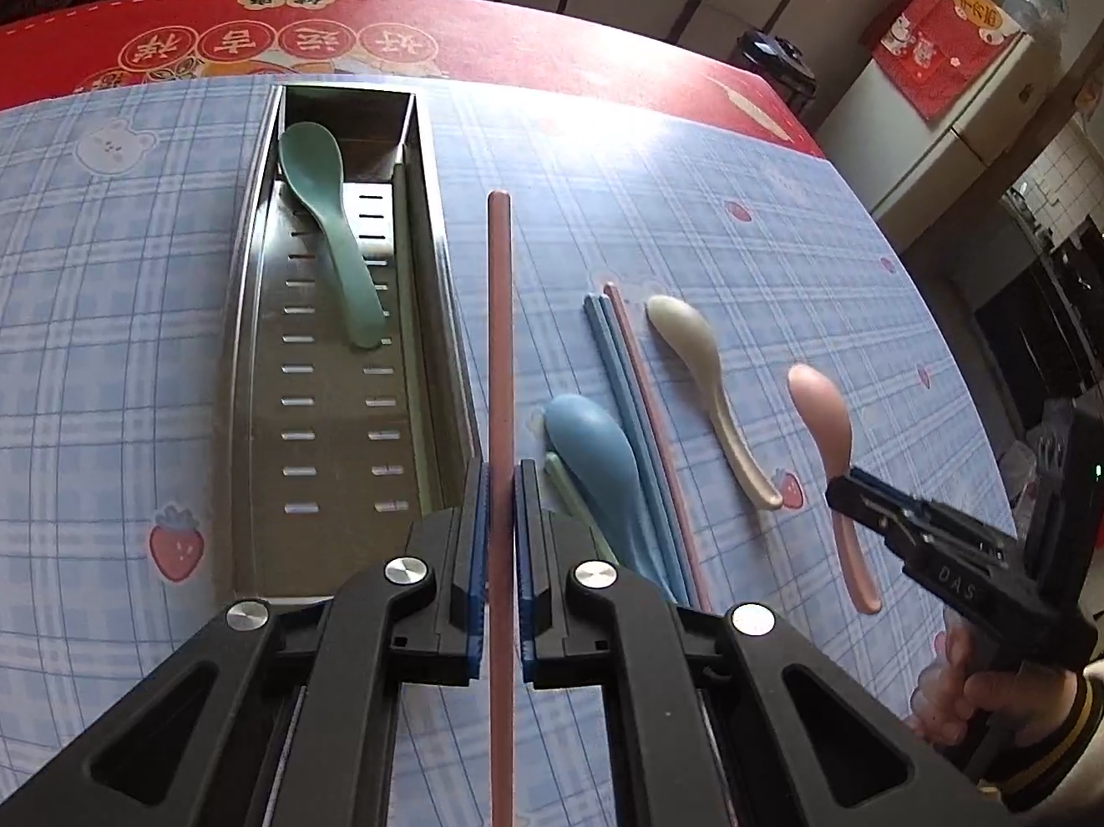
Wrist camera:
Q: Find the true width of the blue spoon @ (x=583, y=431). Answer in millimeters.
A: Close to 26 millimeters.
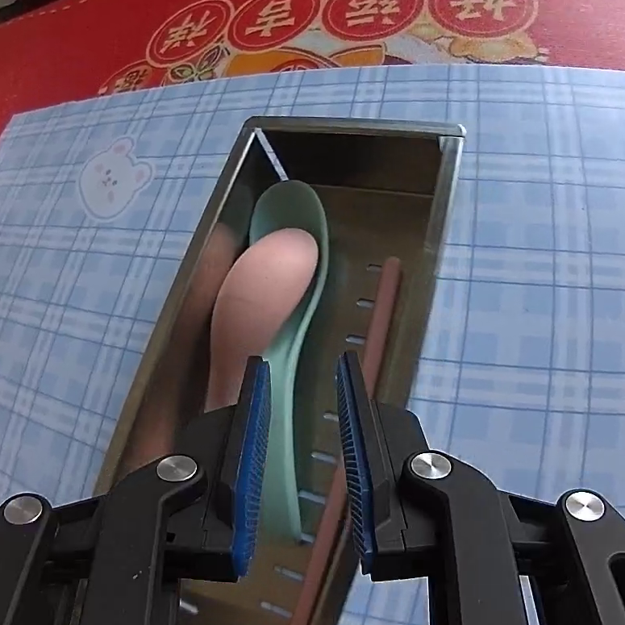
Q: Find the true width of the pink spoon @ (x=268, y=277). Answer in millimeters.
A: Close to 28 millimeters.
